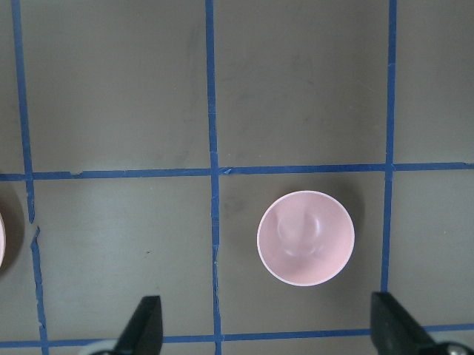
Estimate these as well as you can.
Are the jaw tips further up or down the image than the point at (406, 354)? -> up
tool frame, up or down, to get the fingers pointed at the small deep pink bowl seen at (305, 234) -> down
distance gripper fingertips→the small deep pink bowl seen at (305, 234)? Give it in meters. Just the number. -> 0.320
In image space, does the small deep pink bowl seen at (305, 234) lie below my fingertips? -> no
